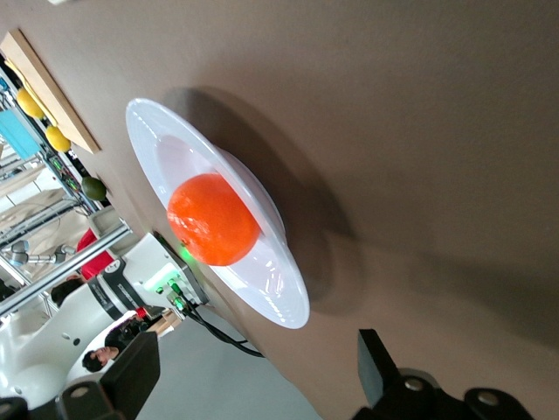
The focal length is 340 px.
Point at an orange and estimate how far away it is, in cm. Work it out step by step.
Position in the image: (208, 216)
Edges: (182, 185), (240, 257)
Size in pixels = sqrt((240 - 182)^2 + (257 - 185)^2) = 92 px
Actual size ≈ 7.0 cm
Depth = focal length * actual size / size in pixels = 340 * 7.0 / 92 = 25.9 cm
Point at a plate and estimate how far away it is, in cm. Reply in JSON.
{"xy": [173, 153], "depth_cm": 28.4}
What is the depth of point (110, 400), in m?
0.108
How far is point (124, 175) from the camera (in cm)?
67.0
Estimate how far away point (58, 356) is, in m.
0.661
